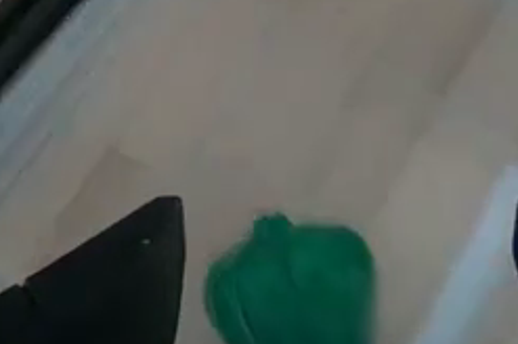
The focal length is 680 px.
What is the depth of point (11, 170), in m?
0.232
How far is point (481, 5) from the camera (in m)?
0.253
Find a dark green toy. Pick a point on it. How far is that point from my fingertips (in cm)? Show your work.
Where the fingertips would meet: at (355, 236), depth ≈ 11.0 cm
Dark green toy: at (290, 290), depth ≈ 17.9 cm
Ahead = object depth − fingertip depth = 17.9 − 11.0 = 6.9 cm
Right of the fingertips ≈ -1.1 cm
Down from the fingertips ≈ 2.7 cm
Distance = √(ahead² + right² + down²) = √(6.9² + (-1.1)² + 2.7²) = 7.5 cm
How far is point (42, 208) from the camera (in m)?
0.228
